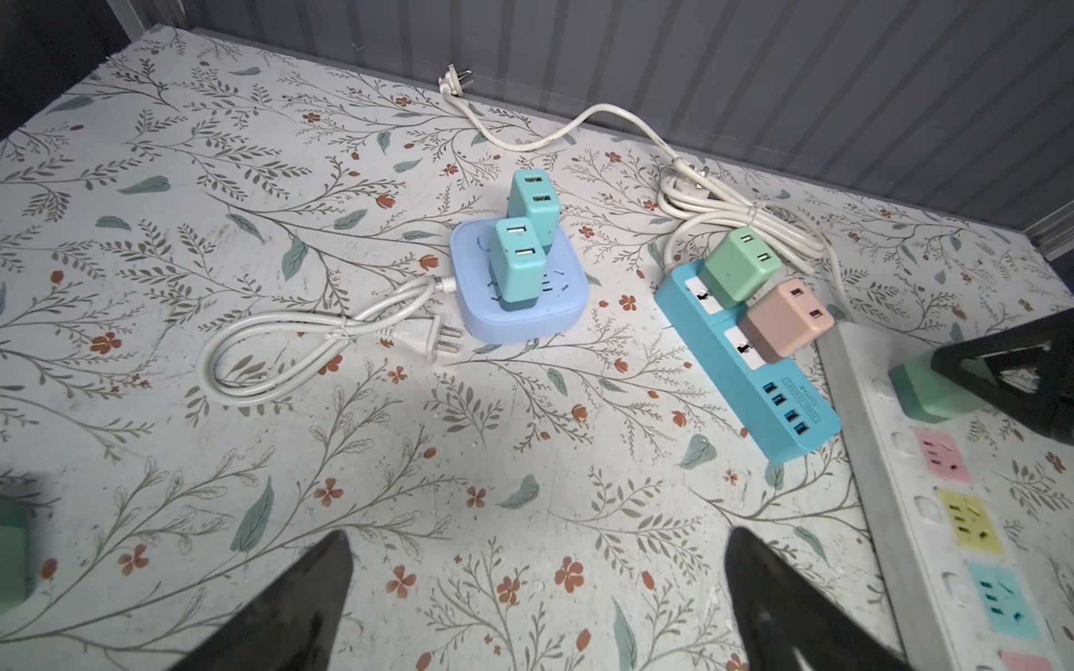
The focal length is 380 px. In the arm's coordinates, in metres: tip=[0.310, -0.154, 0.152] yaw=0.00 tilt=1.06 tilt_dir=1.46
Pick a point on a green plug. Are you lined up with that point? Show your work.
Green plug: pixel (744, 261)
Where the gripper would land if it went straight down: (485, 582)
Error right in the picture ~ 0.170 m
Error up in the picture ~ 0.183 m
Picture right, in the arm's axes = (cos(yaw), sin(yaw)) = (cos(0.00), sin(0.00)) = (1.000, 0.000)
Picture up, in the arm's axes = (-sin(yaw), cos(yaw)) = (0.000, 1.000)
Move = error right * picture right + error up * picture up = 0.170 * (1.000, 0.000) + 0.183 * (0.000, 1.000) = (0.170, 0.183) m
Target = tip + move = (0.310, -0.154) + (0.170, 0.183) = (0.480, 0.029) m
Distance to move = sqrt(0.170**2 + 0.183**2) = 0.250 m
Lined up (within 0.02 m)? 0.250 >= 0.02, so no
